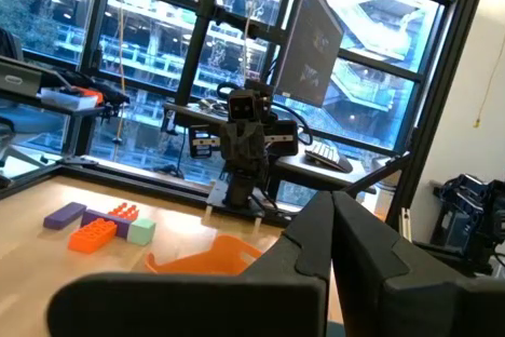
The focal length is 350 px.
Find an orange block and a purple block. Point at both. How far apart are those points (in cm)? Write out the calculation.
Orange block: pixel (95, 233), depth ≈ 49.7 cm
Purple block: pixel (66, 214), depth ≈ 53.2 cm
Difference in the image plane ≈ 6.9 cm
Depth difference = 53.2 - 49.7 = 3.5 cm
Total distance = √(difference in the image plane² + depth difference²) = √(6.9² + 3.5²) = 7.7 cm
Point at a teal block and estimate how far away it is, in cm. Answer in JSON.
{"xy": [140, 232], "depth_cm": 53.3}
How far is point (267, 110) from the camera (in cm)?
68.9
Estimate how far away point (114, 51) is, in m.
3.30
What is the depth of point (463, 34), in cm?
74.8
